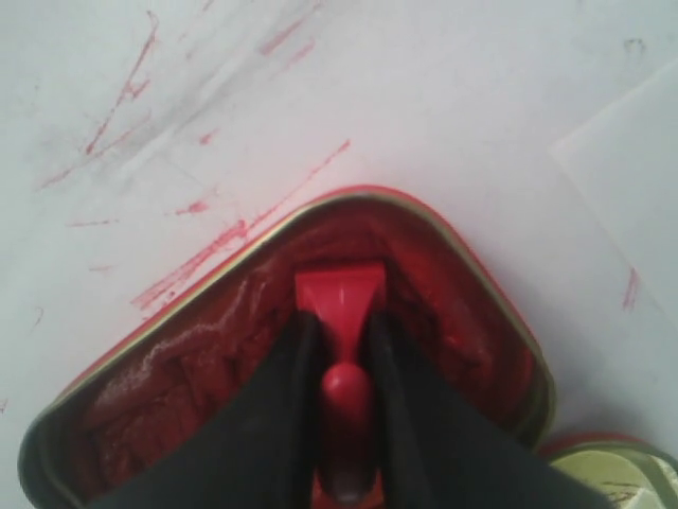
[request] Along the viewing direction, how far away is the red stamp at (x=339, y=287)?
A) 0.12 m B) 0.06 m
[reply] A)
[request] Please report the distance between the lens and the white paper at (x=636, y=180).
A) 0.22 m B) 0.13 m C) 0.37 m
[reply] B)
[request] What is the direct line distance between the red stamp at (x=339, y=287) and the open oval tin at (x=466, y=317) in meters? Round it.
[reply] 0.04 m
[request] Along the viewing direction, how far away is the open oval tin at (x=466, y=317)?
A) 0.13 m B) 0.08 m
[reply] A)
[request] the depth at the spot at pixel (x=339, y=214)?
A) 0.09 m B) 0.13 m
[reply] B)
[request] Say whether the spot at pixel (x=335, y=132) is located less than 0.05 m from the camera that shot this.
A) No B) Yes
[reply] A)
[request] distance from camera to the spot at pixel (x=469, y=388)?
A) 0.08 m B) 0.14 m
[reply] B)
